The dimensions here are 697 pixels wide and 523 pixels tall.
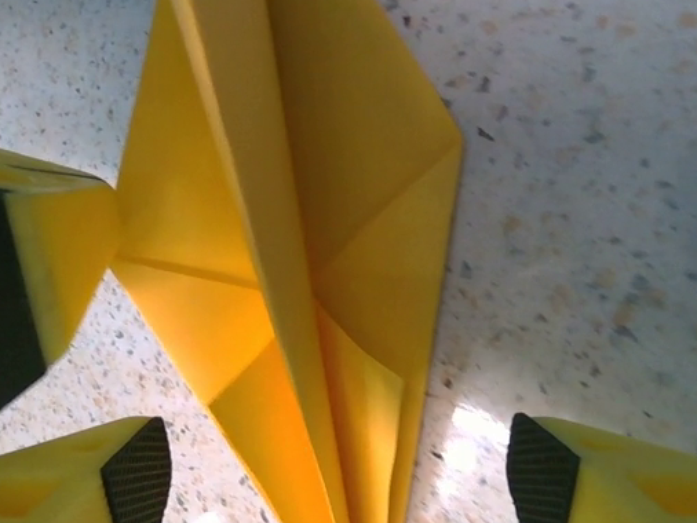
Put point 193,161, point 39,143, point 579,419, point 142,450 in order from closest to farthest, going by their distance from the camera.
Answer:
point 142,450, point 579,419, point 193,161, point 39,143

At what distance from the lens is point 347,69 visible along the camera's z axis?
4.82 inches

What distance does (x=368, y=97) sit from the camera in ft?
0.397

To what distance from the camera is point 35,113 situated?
21.3 centimetres

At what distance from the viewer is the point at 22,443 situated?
0.801 feet

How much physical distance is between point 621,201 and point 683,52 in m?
0.027

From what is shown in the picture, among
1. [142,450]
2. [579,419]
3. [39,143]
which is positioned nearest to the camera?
[142,450]

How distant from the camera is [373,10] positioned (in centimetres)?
12.1

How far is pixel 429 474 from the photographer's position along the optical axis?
127mm

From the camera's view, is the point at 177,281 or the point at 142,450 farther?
the point at 177,281

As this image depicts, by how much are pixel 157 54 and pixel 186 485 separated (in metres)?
0.135

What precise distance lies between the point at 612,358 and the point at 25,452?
0.099m

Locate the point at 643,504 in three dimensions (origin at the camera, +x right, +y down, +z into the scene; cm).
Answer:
(3.4, 2.8, 6.3)

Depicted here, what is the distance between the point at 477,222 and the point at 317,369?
0.154ft

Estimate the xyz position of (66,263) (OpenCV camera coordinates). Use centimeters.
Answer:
(-5.3, 0.0, 9.9)

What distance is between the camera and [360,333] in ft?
0.416

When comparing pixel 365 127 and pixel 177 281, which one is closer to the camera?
pixel 365 127

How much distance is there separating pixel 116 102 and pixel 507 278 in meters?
0.145

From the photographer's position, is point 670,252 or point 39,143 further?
point 39,143

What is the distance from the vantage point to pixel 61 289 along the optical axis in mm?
97

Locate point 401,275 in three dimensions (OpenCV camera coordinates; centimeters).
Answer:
(1.2, 0.3, 12.2)

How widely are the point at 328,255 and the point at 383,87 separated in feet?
0.133

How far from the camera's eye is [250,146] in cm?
9.7
